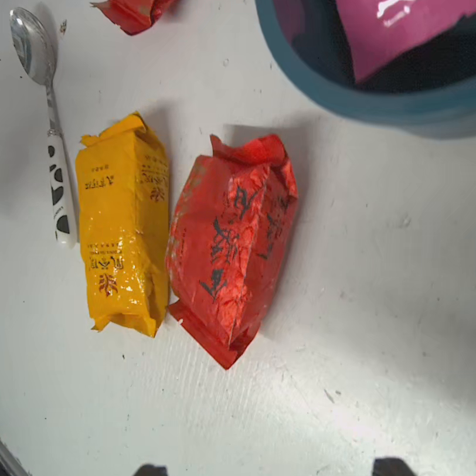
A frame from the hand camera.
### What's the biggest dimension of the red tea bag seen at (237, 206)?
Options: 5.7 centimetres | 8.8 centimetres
8.8 centimetres

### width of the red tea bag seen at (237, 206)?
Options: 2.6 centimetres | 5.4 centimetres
5.4 centimetres

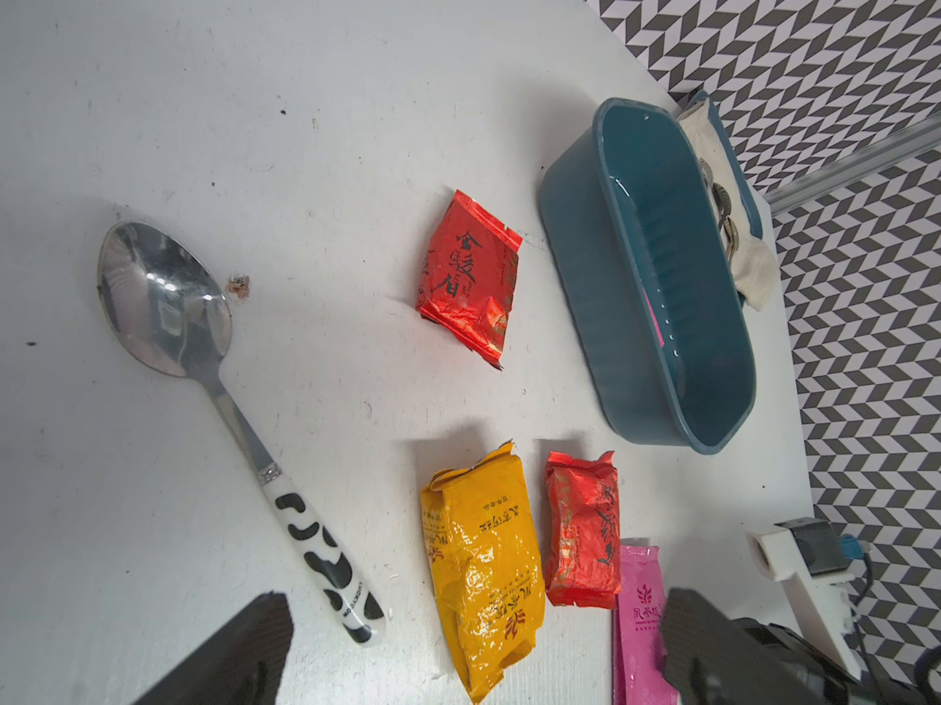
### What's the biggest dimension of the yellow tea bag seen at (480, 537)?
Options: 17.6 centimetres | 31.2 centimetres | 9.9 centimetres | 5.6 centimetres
9.9 centimetres

